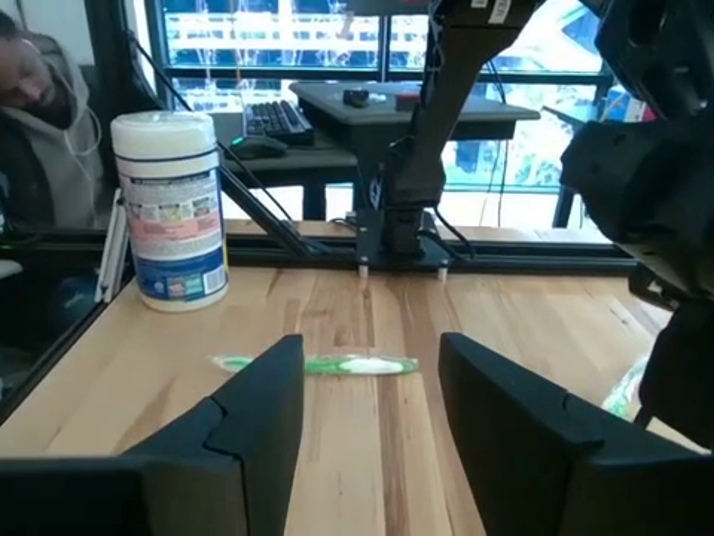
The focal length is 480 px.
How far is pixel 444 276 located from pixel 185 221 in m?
0.335

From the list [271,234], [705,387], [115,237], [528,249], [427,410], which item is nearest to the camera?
[705,387]

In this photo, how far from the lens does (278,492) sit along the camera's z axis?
78 millimetres

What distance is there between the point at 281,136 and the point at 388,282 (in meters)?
0.526

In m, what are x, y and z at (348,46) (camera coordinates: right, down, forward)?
(-0.058, -1.479, 3.210)

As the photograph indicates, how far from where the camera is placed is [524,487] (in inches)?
2.78

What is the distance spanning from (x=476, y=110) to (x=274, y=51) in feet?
8.405

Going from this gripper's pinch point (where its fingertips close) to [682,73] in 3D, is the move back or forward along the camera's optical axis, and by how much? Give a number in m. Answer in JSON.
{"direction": "forward", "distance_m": 0.068}

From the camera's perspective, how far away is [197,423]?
0.064 meters

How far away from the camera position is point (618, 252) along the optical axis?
71.2cm

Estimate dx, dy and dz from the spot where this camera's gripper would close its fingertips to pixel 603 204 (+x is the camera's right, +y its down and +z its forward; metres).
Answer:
(0.102, -0.046, 0.105)

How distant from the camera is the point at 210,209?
52.4cm

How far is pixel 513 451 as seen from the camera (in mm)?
73

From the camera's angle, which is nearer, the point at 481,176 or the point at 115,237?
the point at 115,237

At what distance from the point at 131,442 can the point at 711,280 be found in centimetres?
38.9

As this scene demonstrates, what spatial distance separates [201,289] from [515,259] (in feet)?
1.386

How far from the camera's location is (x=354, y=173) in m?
0.994

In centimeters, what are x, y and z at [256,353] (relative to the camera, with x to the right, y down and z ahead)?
(-10.3, 8.7, 48.6)

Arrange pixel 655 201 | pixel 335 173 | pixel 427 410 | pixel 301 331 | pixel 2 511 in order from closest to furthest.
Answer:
pixel 2 511 < pixel 655 201 < pixel 427 410 < pixel 301 331 < pixel 335 173

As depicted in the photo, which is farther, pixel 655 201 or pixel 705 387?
pixel 705 387

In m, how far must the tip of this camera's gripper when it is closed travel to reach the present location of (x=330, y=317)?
0.447

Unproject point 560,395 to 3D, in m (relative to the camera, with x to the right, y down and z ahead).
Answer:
(0.031, 0.020, 0.075)

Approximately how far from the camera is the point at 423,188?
0.622 metres

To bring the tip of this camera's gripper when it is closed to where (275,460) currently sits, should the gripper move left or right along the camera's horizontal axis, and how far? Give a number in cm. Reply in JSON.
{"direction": "left", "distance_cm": 1.8}

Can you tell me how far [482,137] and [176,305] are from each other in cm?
80.2

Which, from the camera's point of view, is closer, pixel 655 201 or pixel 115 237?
pixel 655 201

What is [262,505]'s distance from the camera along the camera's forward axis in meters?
0.068
